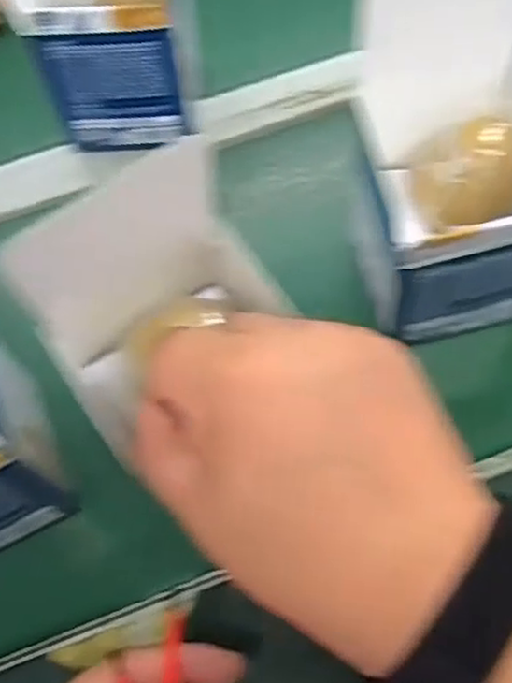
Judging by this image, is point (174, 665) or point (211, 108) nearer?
point (174, 665)

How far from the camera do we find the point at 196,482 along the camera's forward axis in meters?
0.232

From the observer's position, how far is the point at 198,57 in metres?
0.967

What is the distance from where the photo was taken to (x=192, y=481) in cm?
23.3

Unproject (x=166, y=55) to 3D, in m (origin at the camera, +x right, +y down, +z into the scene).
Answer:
(-0.051, -0.165, 0.420)

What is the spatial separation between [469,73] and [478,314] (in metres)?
0.126

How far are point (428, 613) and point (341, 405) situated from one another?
62mm

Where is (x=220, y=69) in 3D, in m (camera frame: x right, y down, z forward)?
(-0.047, -0.372, 0.990)

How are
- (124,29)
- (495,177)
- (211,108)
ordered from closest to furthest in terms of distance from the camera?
(495,177) → (124,29) → (211,108)

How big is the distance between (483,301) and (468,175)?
73 mm

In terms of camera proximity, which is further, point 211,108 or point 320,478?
point 211,108

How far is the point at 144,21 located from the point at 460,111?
180mm

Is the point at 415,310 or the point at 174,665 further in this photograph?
the point at 415,310

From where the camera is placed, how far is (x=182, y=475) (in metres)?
0.235

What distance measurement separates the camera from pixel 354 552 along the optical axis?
21.1cm

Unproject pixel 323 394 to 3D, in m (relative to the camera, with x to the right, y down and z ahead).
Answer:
(0.021, 0.016, 0.221)

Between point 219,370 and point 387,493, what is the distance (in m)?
0.061

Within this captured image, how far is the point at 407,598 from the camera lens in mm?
205

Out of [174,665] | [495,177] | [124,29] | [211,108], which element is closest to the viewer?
[174,665]

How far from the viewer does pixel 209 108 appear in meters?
0.494

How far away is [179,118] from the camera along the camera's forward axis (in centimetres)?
45.8

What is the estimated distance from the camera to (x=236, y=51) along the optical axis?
986 millimetres

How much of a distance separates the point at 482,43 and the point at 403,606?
0.253 m
